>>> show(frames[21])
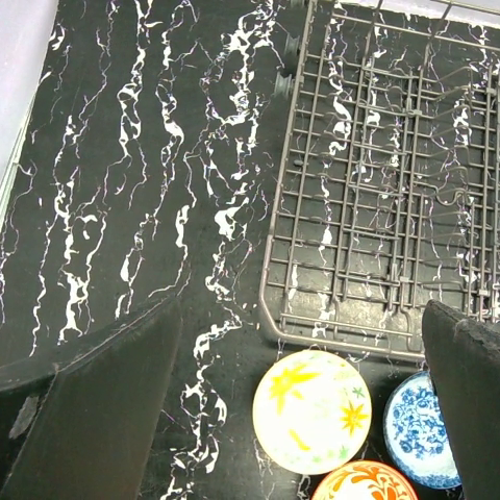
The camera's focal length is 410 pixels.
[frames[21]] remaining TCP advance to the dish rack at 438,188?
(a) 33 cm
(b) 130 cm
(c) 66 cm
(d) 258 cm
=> a
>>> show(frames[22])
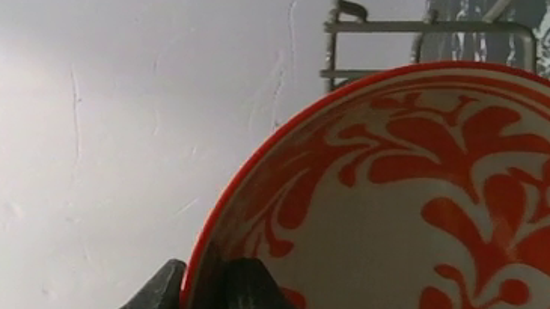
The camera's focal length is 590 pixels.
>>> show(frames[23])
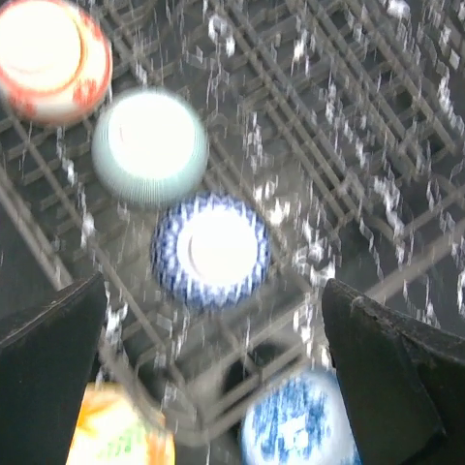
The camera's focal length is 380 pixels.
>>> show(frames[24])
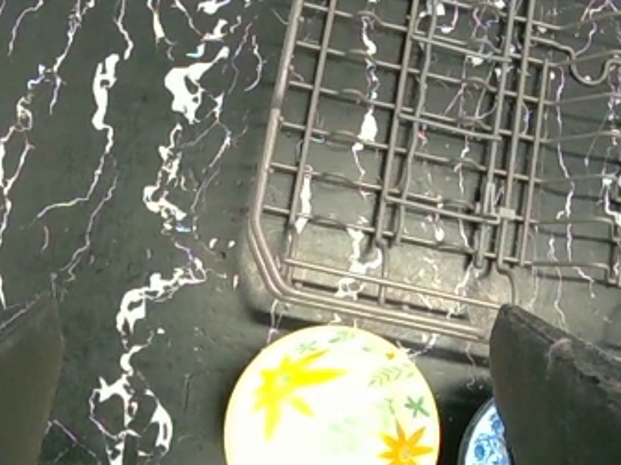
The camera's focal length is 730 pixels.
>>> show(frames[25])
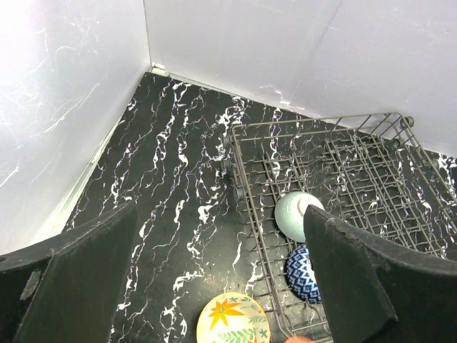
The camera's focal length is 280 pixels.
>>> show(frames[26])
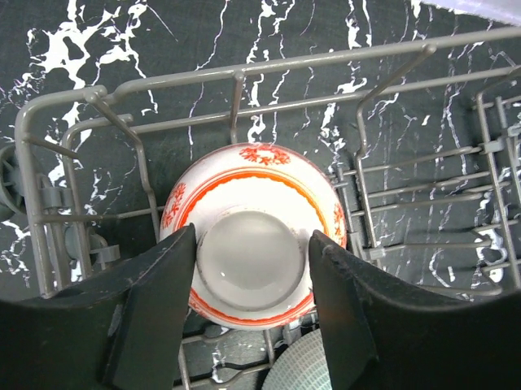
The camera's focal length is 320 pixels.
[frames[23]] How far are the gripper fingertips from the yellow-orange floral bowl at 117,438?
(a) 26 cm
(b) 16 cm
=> a
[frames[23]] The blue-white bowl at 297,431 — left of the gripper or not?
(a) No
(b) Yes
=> a
